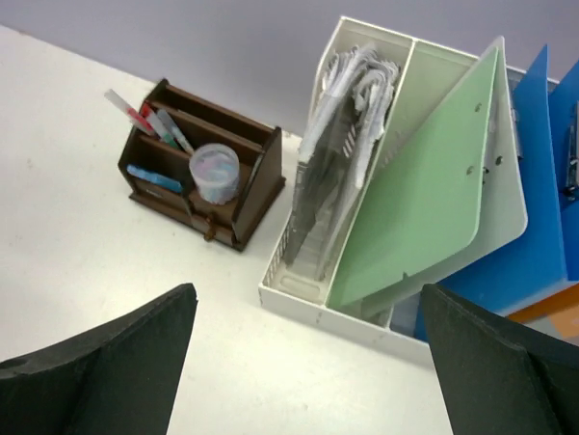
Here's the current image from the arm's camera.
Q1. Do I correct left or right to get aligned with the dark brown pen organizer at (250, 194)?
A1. My answer: left.

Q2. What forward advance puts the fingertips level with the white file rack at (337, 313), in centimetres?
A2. I'd say 14.9 cm.

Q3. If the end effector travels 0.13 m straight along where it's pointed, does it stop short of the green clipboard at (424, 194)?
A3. Yes

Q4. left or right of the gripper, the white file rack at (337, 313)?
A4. right

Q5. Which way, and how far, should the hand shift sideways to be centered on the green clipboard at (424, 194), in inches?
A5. That's 4.4 in to the right.

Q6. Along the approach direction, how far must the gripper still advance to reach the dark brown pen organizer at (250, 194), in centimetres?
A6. Around 28.7 cm to go.

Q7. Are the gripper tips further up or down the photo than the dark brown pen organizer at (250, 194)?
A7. The gripper tips are further down in the photo.

